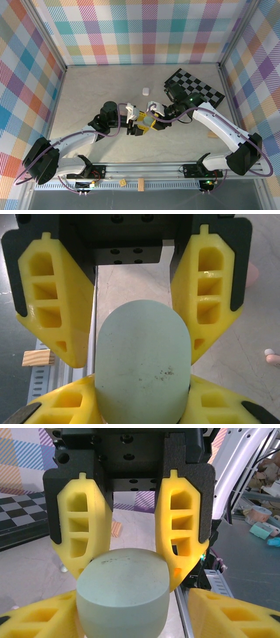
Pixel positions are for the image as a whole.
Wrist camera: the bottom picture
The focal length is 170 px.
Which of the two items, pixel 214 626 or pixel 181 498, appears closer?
pixel 214 626

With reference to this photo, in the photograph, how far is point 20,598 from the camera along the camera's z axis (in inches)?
11.81

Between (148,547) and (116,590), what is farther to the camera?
(148,547)

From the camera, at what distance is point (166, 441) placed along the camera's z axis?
0.081 meters

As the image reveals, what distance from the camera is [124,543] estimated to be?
476 millimetres

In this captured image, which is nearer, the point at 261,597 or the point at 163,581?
the point at 163,581

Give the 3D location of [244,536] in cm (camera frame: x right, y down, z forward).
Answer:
(38.9, 1.0, 62.2)

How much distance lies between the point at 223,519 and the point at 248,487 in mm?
614

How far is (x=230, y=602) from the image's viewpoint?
0.234 ft

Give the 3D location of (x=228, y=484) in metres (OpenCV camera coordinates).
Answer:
(0.172, -0.092, 0.322)

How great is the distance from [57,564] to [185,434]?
0.375 meters

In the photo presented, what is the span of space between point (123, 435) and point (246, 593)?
0.452 meters

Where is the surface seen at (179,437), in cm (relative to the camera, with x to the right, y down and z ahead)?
(2.0, -4.6, 8.1)

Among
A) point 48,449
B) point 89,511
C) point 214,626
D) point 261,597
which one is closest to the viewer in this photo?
point 214,626

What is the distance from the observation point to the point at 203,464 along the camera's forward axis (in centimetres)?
8.2

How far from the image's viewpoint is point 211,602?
73mm

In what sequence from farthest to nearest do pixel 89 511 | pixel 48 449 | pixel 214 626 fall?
1. pixel 48 449
2. pixel 89 511
3. pixel 214 626

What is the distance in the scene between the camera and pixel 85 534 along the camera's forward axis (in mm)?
90

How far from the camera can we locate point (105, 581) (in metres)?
0.070

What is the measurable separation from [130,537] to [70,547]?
1.369 feet

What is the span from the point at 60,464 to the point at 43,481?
0.012m

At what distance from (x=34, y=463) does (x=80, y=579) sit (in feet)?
2.302

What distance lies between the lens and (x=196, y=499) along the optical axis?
8.5 centimetres
